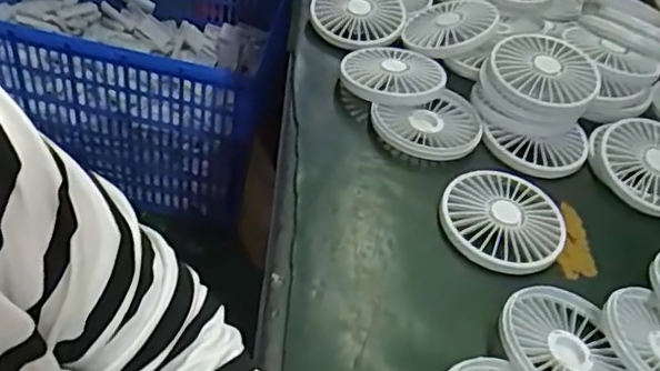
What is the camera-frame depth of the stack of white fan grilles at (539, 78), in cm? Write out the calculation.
Opposite edges: (478, 82), (601, 82)
Physical size across the view ≈ 10.1 cm
Size in the image = 601 - 478 = 123 px
Focal length ≈ 650 px
Distance from the camera = focal length × physical size / size in the image = 650 × 10.1 / 123 = 53.4 cm
